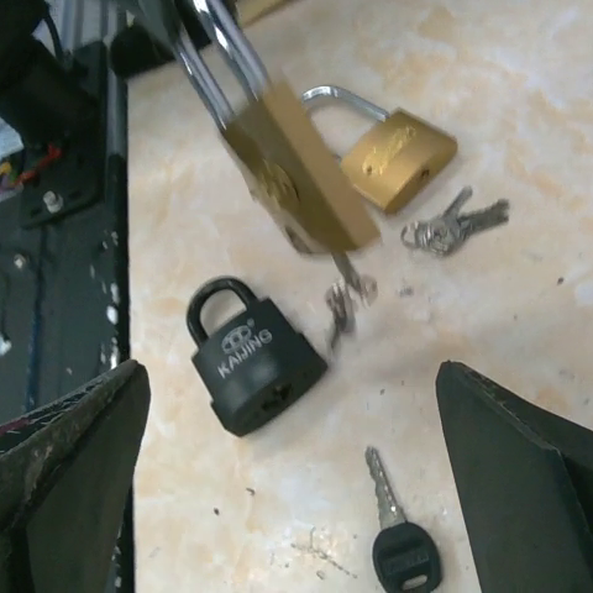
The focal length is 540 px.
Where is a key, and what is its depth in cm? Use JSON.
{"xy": [408, 562], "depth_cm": 21.4}
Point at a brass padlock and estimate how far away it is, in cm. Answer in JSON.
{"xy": [404, 151], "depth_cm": 29.3}
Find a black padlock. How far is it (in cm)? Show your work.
Position in the image: (258, 363)
Edge pixels: (204, 382), (283, 315)
Span in the image = √((283 − 204)² + (382 − 315)²) = 104 px
True span ≈ 5.1 cm
Depth = focal length × true span ÷ span in the image = 540 × 5.1 ÷ 104 = 26.5 cm
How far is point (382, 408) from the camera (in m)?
0.252
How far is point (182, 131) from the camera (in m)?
0.395
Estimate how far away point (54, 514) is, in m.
0.092
